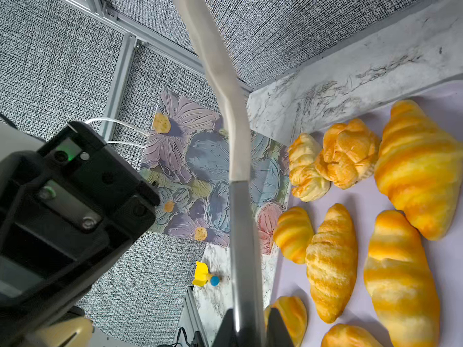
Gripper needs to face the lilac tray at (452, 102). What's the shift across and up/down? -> right 21.1 cm and up 6.1 cm
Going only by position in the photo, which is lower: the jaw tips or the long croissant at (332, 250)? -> the jaw tips
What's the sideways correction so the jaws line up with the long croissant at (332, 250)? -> right 9.8 cm
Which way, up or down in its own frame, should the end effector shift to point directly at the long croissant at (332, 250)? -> down
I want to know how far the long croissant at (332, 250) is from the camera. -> ~27.8 cm
